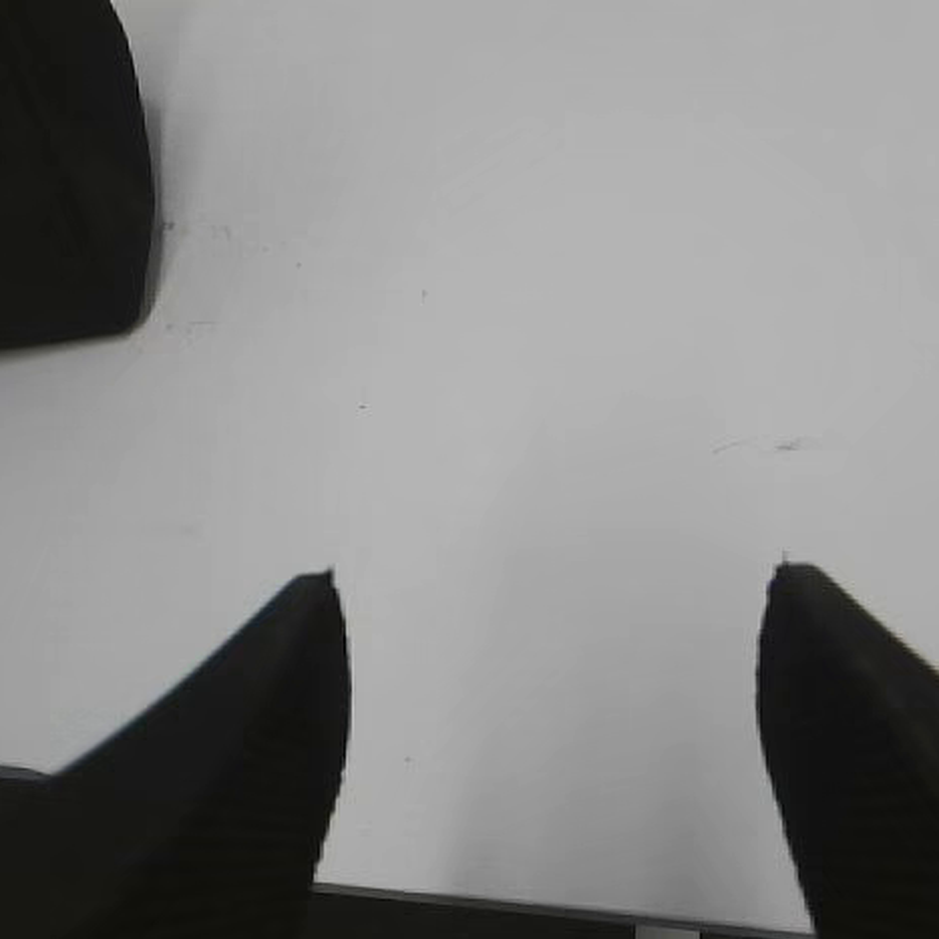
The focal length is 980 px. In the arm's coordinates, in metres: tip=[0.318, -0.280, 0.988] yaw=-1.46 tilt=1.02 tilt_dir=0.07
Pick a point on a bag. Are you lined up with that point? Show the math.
Bag: pixel (23, 171)
Where the gripper would land, going straight down: (504, 931)
Gap right in the picture ≈ -0.169 m
Gap up in the picture ≈ 0.223 m
Picture right, in the arm's axes = (cos(yaw), sin(yaw)) = (cos(-1.46), sin(-1.46)) = (0.111, -0.994)
Picture up, in the arm's axes = (-sin(yaw), cos(yaw)) = (0.994, 0.111)
Move = gap right * picture right + gap up * picture up = -0.169 * (0.111, -0.994) + 0.223 * (0.994, 0.111) = (0.203, 0.193) m
Goal = tip + move = (0.318, -0.280) + (0.203, 0.193) = (0.521, -0.087) m
Length of the move = sqrt(0.203^2 + 0.193^2) = 0.280 m
Lined up (within 0.02 m)? 0.280 >= 0.02, so no
